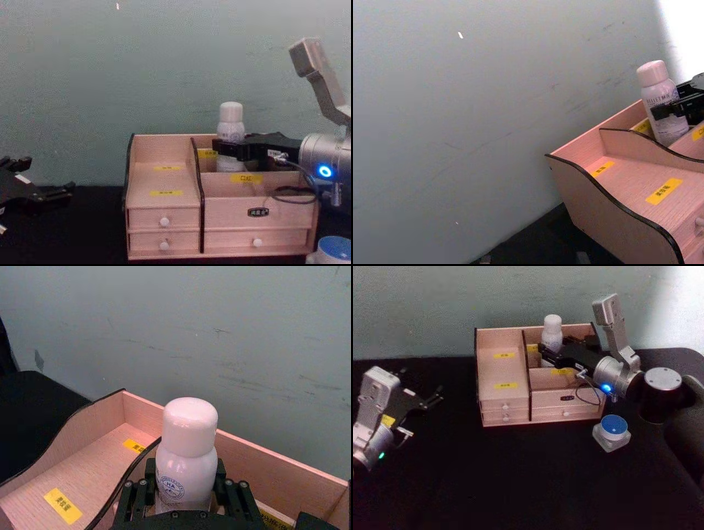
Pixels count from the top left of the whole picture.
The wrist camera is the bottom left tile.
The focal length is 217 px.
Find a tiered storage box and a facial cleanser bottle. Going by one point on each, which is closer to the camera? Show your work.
Tiered storage box: pixel (71, 434), depth ≈ 26.1 cm
Facial cleanser bottle: pixel (187, 453), depth ≈ 12.3 cm
Comparison: 12.3 < 26.1
Answer: facial cleanser bottle
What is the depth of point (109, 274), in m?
0.355
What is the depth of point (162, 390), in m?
0.385
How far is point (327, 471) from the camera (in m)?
0.261
